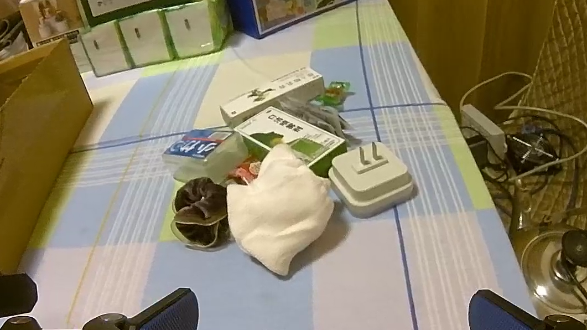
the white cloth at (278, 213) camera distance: 12.8 in
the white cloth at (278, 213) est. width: 3.3 in
